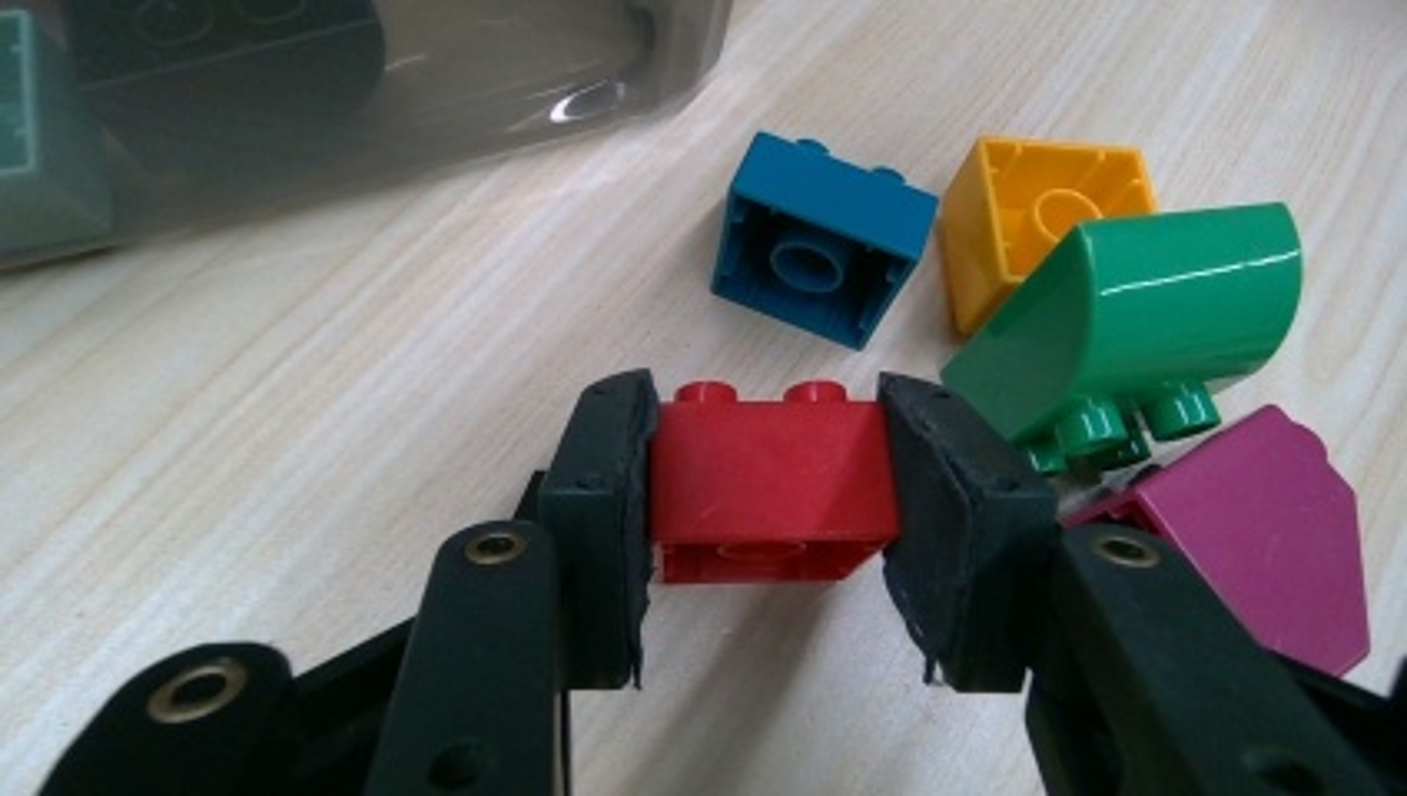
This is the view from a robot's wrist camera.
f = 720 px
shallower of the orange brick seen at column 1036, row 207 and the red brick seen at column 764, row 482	The red brick
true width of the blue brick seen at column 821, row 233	3.2 centimetres
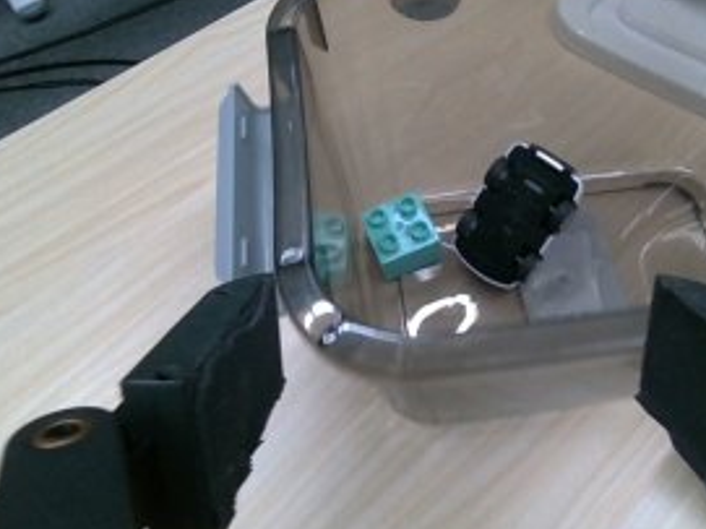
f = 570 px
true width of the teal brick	3.2 centimetres
